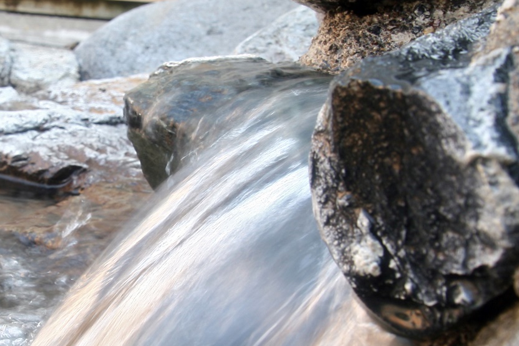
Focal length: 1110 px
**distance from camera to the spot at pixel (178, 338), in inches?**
43.2 inches

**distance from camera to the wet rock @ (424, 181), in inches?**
32.3 inches

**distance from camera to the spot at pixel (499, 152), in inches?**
30.0 inches

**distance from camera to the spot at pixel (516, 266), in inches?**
30.5 inches

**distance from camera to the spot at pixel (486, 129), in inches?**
30.4 inches

